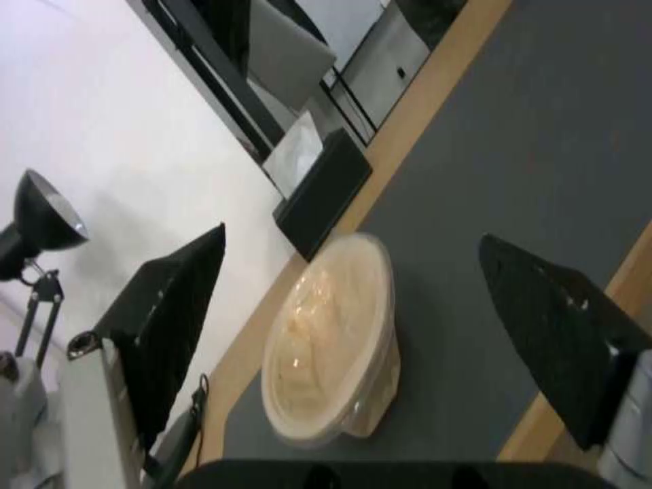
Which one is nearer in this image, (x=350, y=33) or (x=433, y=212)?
(x=433, y=212)

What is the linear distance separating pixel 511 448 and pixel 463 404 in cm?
3.8

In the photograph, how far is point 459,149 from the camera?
44.0 cm

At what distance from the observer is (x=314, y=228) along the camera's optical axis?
25.68 inches

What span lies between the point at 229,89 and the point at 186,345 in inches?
36.95

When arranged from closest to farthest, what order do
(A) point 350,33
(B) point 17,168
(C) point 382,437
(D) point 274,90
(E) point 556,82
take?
(C) point 382,437, (E) point 556,82, (B) point 17,168, (D) point 274,90, (A) point 350,33

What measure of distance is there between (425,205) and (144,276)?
0.38 metres

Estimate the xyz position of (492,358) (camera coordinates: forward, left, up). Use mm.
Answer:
(238, -121, -60)

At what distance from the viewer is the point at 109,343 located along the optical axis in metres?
0.07

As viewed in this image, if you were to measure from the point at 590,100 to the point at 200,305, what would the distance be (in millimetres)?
360

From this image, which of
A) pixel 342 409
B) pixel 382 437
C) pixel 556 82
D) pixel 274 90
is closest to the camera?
pixel 342 409

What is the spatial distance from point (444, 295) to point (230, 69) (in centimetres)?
77.6

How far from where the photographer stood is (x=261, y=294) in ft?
2.65

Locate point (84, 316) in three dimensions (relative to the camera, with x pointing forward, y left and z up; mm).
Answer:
(733, 542, -116)

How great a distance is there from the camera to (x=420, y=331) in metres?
0.31

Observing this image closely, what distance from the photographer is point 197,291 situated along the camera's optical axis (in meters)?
0.10

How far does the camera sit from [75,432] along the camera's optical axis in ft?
0.20

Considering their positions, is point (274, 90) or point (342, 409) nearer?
point (342, 409)

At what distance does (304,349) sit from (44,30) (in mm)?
742

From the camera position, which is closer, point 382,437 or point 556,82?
point 382,437

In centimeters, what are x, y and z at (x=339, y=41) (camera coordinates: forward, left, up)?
(265.0, -11.2, 124.5)

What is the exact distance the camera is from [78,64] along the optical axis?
677mm

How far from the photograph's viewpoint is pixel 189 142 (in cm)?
74.1
